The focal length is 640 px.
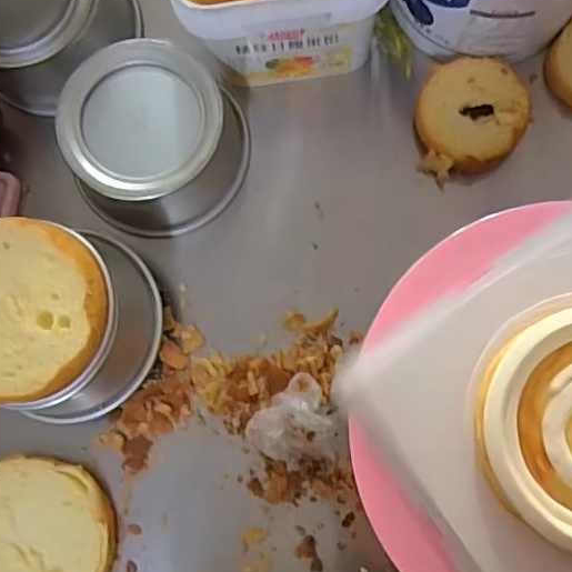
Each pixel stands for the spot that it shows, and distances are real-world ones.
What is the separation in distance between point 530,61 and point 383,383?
0.353 metres

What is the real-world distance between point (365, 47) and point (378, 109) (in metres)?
0.056

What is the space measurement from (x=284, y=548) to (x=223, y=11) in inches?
16.77

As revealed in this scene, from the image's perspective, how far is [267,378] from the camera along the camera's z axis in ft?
1.809

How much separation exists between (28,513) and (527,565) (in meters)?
0.391

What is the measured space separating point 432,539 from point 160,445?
0.817 ft

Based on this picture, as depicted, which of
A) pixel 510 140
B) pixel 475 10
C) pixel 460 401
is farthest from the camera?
pixel 510 140

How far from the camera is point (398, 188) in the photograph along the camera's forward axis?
579 millimetres

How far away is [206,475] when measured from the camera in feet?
1.796

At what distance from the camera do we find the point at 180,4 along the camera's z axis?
0.480 metres

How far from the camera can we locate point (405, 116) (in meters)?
0.588

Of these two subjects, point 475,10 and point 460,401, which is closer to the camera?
point 460,401

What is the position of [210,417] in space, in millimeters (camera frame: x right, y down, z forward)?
(-65, 113, 554)

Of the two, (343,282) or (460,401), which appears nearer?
(460,401)

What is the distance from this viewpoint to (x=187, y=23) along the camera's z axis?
49.2 cm

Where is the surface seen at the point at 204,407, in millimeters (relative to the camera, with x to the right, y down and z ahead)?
(-70, 104, 554)

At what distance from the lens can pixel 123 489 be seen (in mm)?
549

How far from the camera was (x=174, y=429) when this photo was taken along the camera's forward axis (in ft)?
1.819

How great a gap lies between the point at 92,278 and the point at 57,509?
0.210 metres

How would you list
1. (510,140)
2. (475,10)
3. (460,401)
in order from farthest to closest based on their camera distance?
(510,140) > (475,10) > (460,401)

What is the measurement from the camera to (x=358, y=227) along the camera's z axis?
1.876 ft

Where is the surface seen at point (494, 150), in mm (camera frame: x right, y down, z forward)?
(177, -114, 544)

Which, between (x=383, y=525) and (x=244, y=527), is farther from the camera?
(x=244, y=527)
